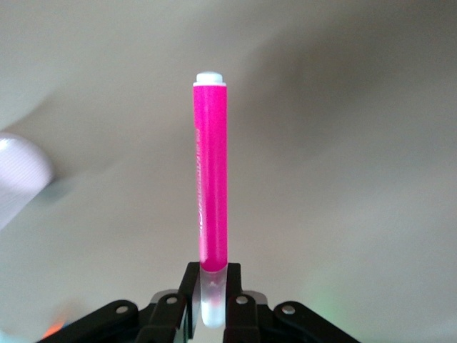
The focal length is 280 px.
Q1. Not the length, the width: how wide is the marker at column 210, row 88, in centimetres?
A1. 1.4 centimetres

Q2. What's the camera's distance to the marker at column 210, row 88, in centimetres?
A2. 11.6 centimetres

